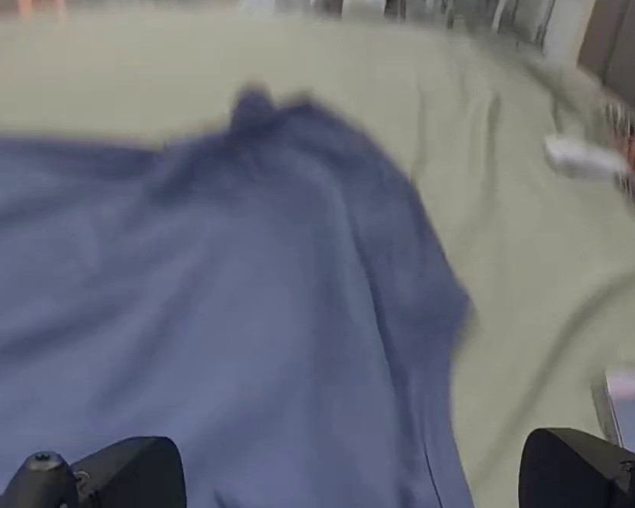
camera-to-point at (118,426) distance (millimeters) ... 228
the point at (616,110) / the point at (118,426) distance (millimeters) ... 905
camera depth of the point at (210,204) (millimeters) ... 379
